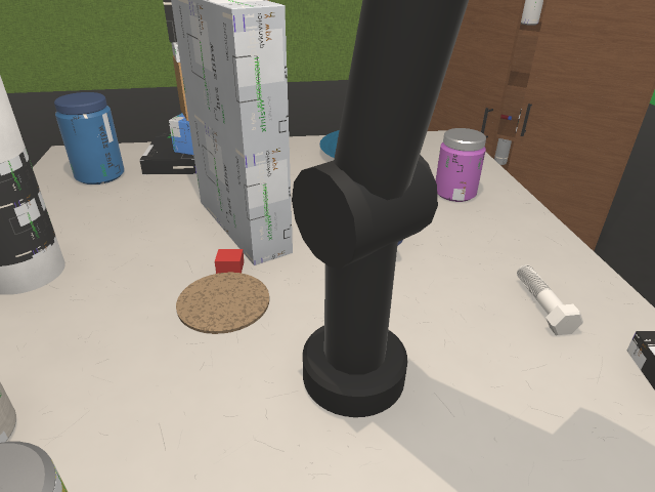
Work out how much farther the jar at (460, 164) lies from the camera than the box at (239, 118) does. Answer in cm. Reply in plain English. The distance from the camera to the jar at (460, 164) exceeds that to the box at (239, 118) by 21.5 cm.
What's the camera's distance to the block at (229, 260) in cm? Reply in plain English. The camera sees the block at (229, 260) at a depth of 58.8 cm.
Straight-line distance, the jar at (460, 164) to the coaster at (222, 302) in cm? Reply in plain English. The vector from the jar at (460, 164) to the coaster at (222, 302) has a length of 41.0 cm.
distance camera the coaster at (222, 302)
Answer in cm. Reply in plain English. In this image, the depth of the coaster at (222, 302) is roughly 54.6 cm.
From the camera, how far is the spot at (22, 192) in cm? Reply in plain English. The camera's distance to the spot at (22, 192) comes out to 52.0 cm.
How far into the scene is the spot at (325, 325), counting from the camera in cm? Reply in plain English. The spot at (325, 325) is at a depth of 41.8 cm.
